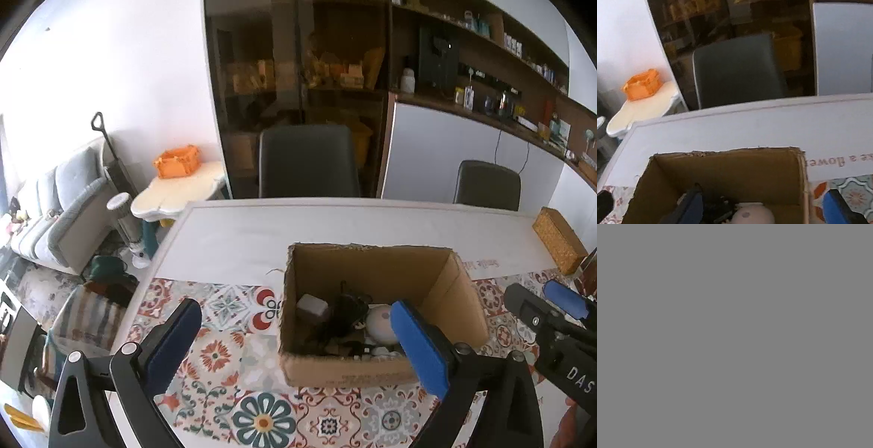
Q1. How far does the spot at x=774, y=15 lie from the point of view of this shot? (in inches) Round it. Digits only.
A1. 41

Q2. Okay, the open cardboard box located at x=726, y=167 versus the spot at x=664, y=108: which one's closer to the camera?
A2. open cardboard box located at x=726, y=167

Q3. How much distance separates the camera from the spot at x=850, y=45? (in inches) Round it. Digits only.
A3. 34

